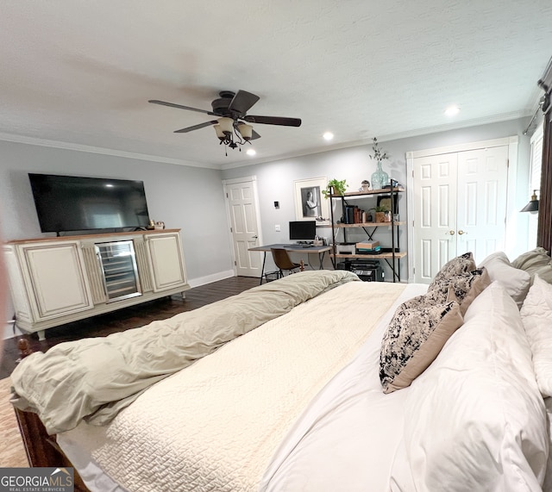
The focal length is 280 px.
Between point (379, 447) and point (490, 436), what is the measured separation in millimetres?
328

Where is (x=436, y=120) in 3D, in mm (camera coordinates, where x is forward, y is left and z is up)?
(3555, -2016, 1578)

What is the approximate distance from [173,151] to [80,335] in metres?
2.82

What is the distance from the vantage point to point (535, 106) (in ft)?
10.2

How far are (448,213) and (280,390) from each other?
12.6 feet

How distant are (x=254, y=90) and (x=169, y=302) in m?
3.38

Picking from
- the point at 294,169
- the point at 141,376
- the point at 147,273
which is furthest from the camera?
the point at 294,169

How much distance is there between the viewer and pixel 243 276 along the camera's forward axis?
236 inches

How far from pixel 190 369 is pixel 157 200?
157 inches

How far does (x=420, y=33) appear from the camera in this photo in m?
1.84

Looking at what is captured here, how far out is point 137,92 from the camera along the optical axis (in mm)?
2379

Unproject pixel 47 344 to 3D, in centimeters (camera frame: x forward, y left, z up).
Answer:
(314, 252, -109)

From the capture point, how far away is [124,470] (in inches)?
40.4

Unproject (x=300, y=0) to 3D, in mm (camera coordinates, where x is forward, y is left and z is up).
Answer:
(1518, -132, 1315)

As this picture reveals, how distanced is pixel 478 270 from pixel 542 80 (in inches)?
84.1

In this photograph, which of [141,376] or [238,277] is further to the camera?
[238,277]

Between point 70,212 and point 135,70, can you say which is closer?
point 135,70

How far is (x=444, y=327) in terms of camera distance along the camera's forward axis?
101 cm

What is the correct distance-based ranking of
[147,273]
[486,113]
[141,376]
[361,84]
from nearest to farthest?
[141,376]
[361,84]
[486,113]
[147,273]

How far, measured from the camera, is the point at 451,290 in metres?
1.32

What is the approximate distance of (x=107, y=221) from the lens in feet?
12.9

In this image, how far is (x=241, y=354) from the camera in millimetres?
1411

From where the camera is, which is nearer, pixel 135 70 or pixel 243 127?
pixel 135 70
